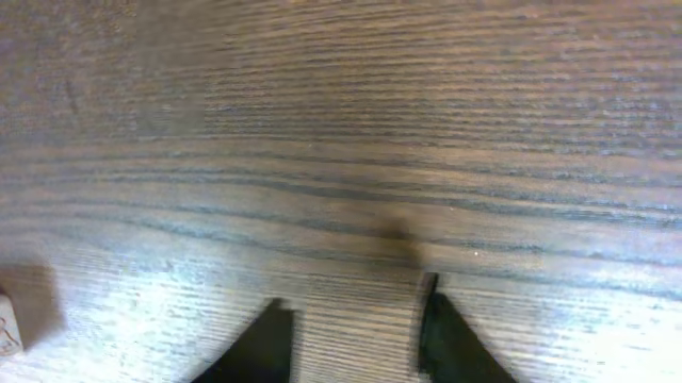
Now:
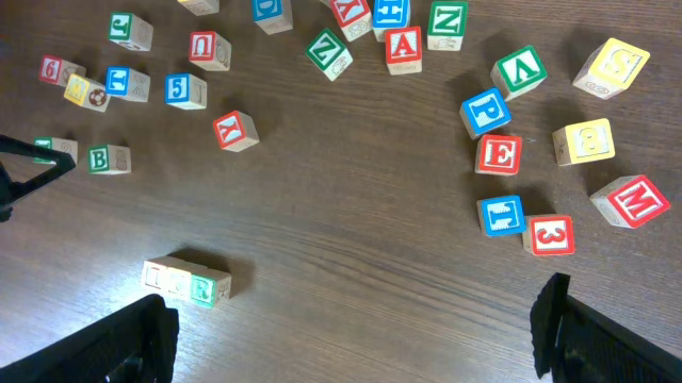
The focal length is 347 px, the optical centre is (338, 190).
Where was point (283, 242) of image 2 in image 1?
[79, 190]
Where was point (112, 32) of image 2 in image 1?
out of view
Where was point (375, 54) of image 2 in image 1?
out of view
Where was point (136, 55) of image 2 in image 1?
out of view
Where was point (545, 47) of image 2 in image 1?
out of view
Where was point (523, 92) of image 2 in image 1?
out of view
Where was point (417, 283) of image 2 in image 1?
[453, 213]
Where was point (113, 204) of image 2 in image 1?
out of view
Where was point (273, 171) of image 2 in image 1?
out of view
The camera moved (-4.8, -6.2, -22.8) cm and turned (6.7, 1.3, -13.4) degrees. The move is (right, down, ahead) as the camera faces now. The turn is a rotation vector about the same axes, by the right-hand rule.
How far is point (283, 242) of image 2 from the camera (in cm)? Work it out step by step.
Same point in image 1: (79, 190)
Lens distortion: small
Corrected for the turn = (79, 190) rotated by (-6.7, -1.3, 13.4) degrees = (70, 169)
Disparity in x = 70 − 283 = -213 px
Pixels from centre = 70 − 338 = -268 px
Depth = (focal length × move right − pixels from centre × move ahead) / disparity = (347 × (-4.8) − (-268) × (-22.8)) / (-213) = (-1665.6 − 6110.4) / (-213) = -7776 / (-213) = 36.5 cm
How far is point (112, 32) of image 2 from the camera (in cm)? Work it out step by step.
Same point in image 1: out of view, so can't triangulate
Depth ≈ 38.1 cm
